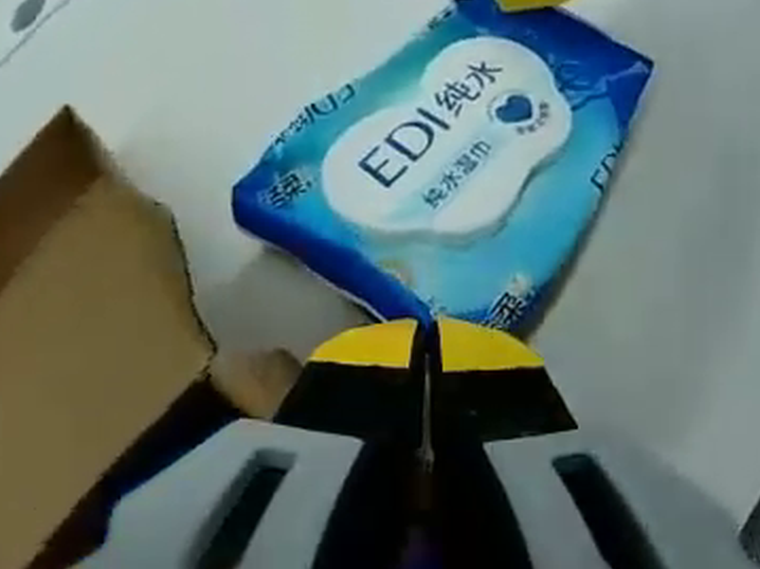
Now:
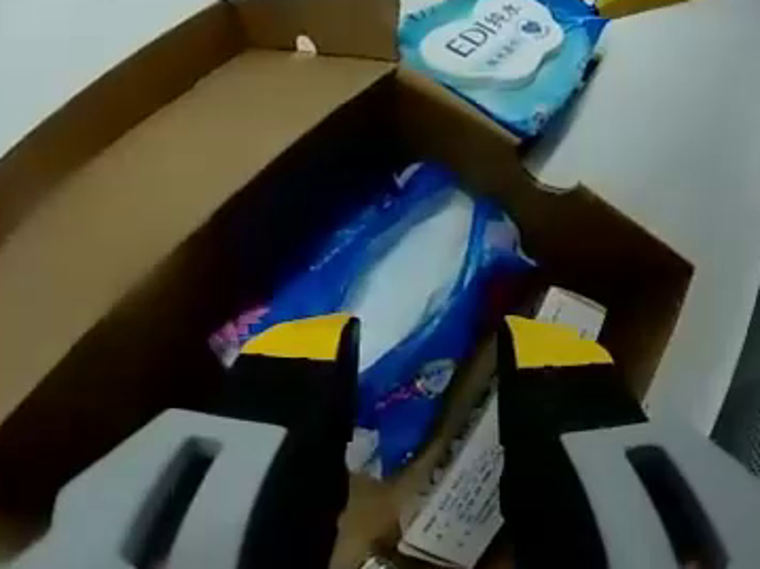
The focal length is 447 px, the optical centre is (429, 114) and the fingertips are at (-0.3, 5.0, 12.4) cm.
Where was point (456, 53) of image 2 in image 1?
[374, 180]
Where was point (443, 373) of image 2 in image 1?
out of view
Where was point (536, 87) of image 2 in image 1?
[513, 234]
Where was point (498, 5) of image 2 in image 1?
[462, 66]
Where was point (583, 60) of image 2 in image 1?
[604, 164]
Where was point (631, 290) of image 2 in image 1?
out of view
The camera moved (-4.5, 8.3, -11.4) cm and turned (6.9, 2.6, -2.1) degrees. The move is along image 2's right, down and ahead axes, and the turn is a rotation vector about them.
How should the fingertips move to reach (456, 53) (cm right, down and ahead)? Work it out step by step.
Match in image 1: (374, 180)
Lens distortion: small
Without the rotation = (374, 180) rotated by (-6.9, -2.6, 2.1) degrees = (348, 234)
Shift in y = 234 - 53 = 181 px
Pixels from centre = 234 - 114 = 120 px
Depth = (focal length * move down - pixels from centre * move ahead) / shift = (447 * 8.3 - 120 * (-11.4)) / 181 = (3710.1 - (-1368)) / 181 = 5078.1 / 181 = 28.1 cm
Right of the camera = (x - centre x) * depth / focal length = (456 - 429) * 28.1 / 447 = 1.7 cm
Down from the camera = (y - centre y) * depth / focal length = (53 - 114) * 28.1 / 447 = -3.8 cm
Offset = (right, down, depth) - fingertips = (1.7, -3.8, 28.1) - (-0.3, 5.0, 12.4) = (2.0, -8.8, 15.7) cm
Between the fingers? no
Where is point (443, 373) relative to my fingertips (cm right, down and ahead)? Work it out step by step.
Match in image 1: out of view, so can't triangulate
Depth: about 14.9 cm
Right of the camera: about 0.5 cm
Down from the camera: about 9.8 cm
Offset = (right, down, depth) - fingertips = (0.5, 9.8, 14.9) - (-0.3, 5.0, 12.4) = (0.8, 4.8, 2.5) cm
Between the fingers? no
